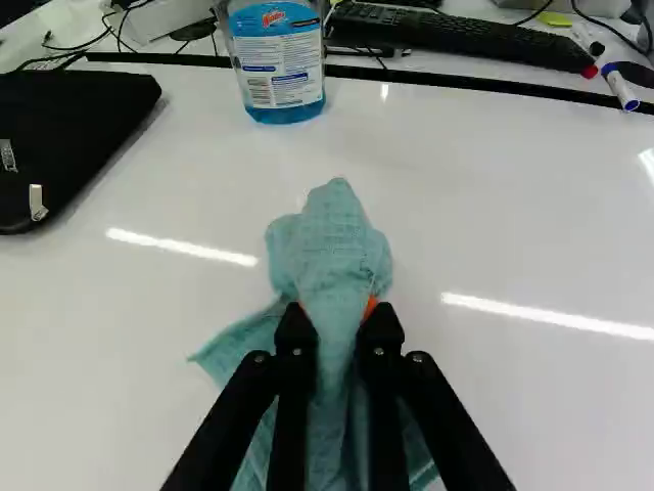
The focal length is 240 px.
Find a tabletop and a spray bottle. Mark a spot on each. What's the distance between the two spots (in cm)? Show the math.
Tabletop: pixel (491, 215), depth ≈ 25.5 cm
Spray bottle: pixel (277, 63), depth ≈ 27.1 cm
Difference in the image plane ≈ 28.6 cm
Depth difference = 27.1 - 25.5 = 1.6 cm
Straight-line distance = sqrt(difference in the image plane^2 + depth difference^2) = sqrt(28.6^2 + 1.6^2) = 28.6 cm
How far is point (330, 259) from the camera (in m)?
0.159
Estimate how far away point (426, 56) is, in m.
0.415
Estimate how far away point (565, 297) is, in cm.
21.0
